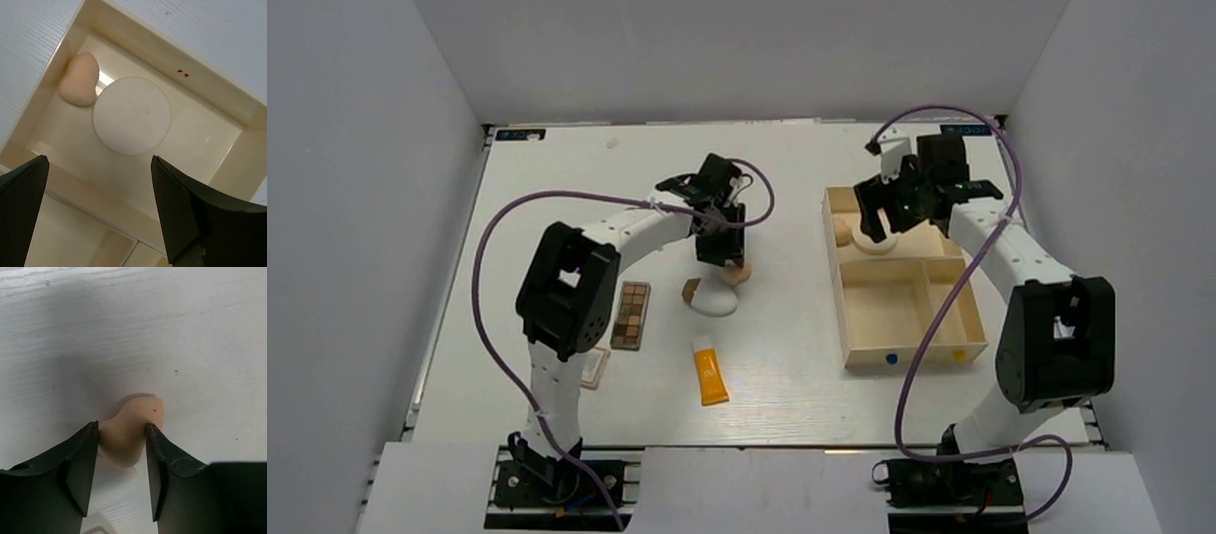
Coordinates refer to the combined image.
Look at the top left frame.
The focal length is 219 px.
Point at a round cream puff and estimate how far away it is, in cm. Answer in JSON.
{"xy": [131, 115], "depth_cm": 24.2}
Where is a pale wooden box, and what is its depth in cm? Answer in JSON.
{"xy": [42, 91], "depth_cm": 20.2}
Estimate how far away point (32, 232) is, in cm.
12.0
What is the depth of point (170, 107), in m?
0.243
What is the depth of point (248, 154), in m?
0.235
